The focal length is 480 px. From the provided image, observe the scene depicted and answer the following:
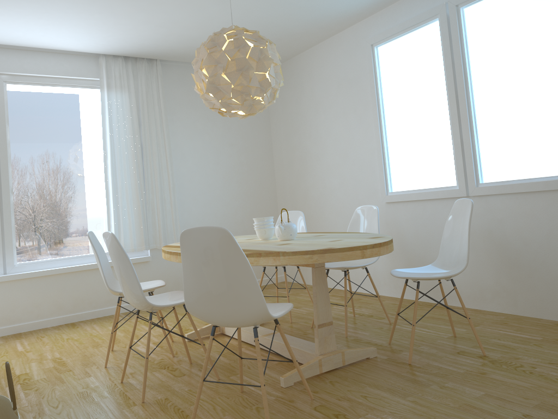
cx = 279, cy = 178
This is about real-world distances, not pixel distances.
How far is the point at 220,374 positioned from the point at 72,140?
3.20m

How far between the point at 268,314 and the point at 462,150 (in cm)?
247

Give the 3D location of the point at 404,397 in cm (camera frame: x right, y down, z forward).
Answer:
(60, 104, 229)

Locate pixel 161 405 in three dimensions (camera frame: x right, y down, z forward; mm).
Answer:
(-598, 1153, 2457)

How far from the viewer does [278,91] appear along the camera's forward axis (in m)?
3.42

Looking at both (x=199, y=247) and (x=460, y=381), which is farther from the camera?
(x=460, y=381)

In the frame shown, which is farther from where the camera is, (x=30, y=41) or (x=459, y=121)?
(x=30, y=41)

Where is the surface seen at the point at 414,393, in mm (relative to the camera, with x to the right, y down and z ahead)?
(653, 1033, 2325)

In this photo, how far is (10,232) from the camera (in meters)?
4.58

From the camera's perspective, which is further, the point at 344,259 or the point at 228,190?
the point at 228,190

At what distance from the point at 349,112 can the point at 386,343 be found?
8.35 ft

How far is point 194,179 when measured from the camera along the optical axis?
5.59m

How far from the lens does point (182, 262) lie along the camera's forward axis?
85.0 inches

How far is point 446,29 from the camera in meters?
3.90

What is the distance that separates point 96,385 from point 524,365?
2.41 meters

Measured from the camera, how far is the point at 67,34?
4440mm

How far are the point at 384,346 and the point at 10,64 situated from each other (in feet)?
13.9

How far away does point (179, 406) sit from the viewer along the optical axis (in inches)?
95.6

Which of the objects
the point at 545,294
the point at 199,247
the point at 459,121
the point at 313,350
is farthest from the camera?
the point at 459,121

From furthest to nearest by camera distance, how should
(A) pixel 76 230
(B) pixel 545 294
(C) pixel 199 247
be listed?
(A) pixel 76 230
(B) pixel 545 294
(C) pixel 199 247

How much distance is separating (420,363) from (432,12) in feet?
9.13

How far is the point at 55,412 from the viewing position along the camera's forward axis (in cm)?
250

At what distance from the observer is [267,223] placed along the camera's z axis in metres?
3.40
